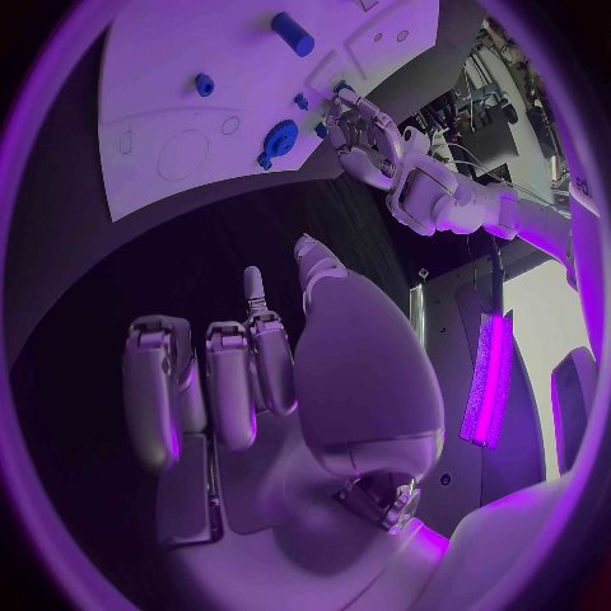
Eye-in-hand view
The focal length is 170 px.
| pixel column 269, row 175 camera distance (meters) | 0.324 |
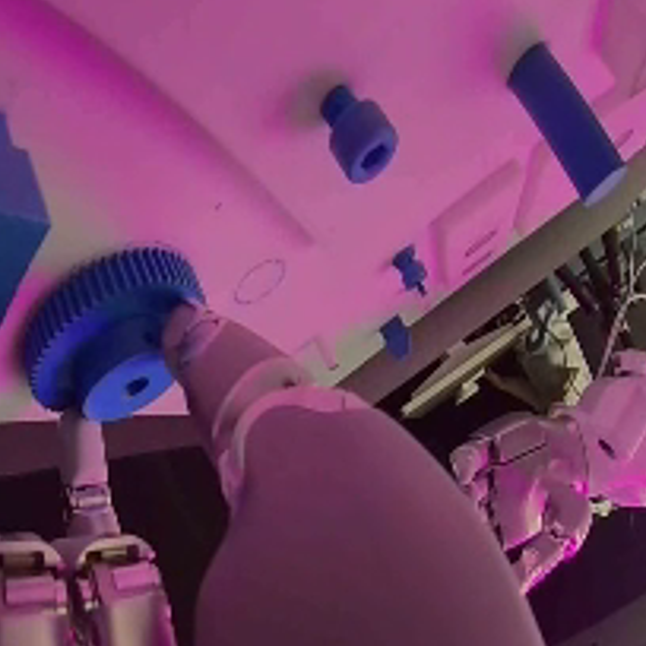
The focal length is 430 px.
| pixel column 80, row 210 camera distance (meters) | 0.091 |
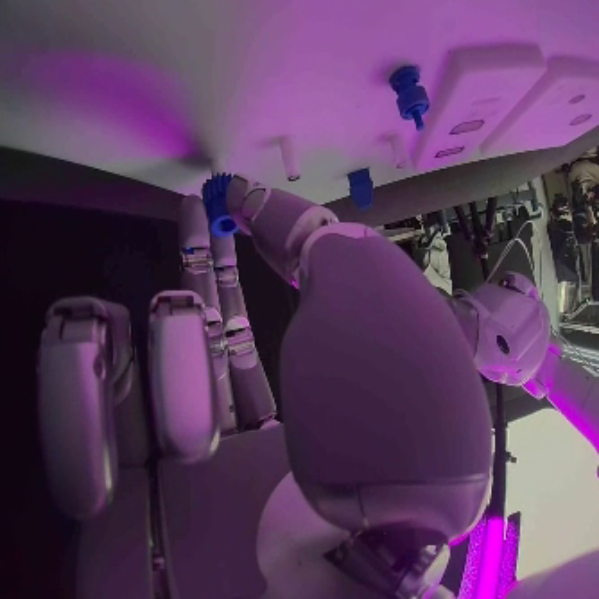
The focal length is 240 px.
| pixel column 370, row 117 camera distance (meters) | 0.115 |
